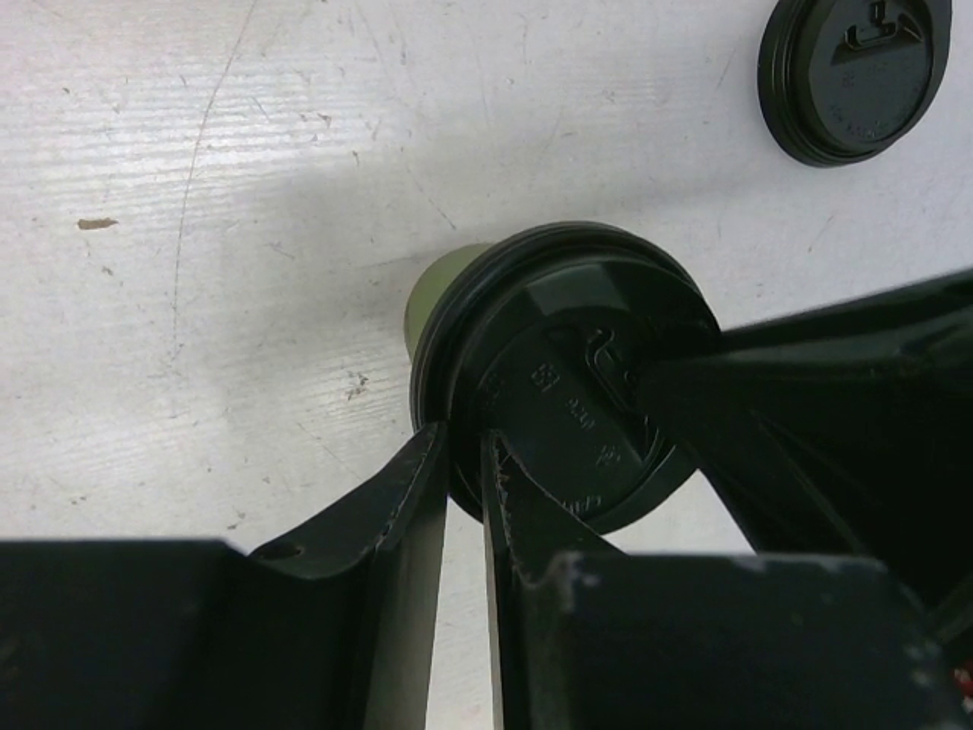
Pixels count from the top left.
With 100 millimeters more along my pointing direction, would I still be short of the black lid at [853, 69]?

Yes

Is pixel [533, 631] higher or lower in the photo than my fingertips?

Lower

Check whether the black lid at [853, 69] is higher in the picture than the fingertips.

Yes

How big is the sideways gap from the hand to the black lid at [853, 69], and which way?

Right by 166 millimeters

